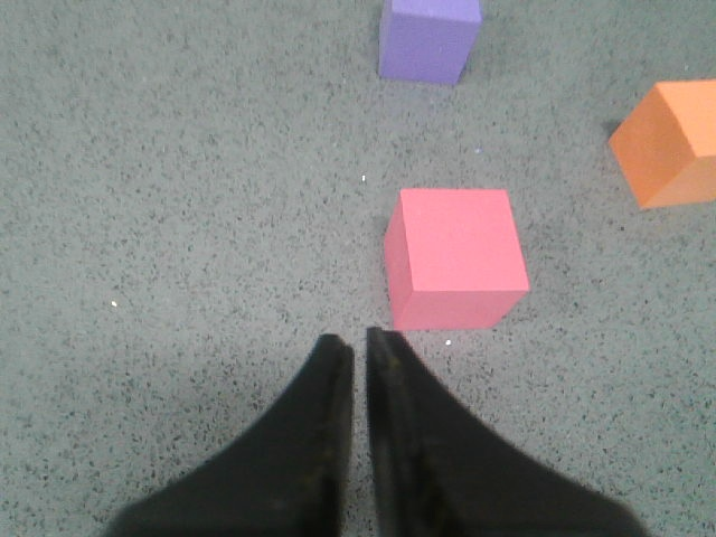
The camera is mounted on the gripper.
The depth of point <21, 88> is 0.373 meters.
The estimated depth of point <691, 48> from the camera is 0.475 meters.
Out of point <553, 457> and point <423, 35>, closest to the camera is point <553, 457>.
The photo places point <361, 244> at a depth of 0.347 meters.
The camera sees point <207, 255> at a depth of 0.331 meters.
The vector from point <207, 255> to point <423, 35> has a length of 0.209 meters.
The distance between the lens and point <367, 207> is 0.360 meters.
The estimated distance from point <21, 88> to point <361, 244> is 0.253 meters.
